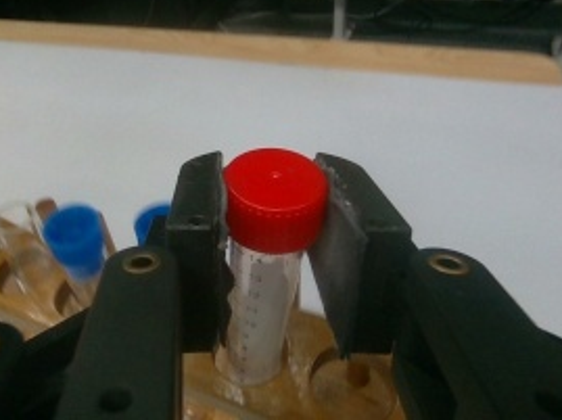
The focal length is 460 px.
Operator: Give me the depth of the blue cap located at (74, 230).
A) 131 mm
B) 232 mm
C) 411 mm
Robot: A
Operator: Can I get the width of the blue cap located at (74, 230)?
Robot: 15 mm
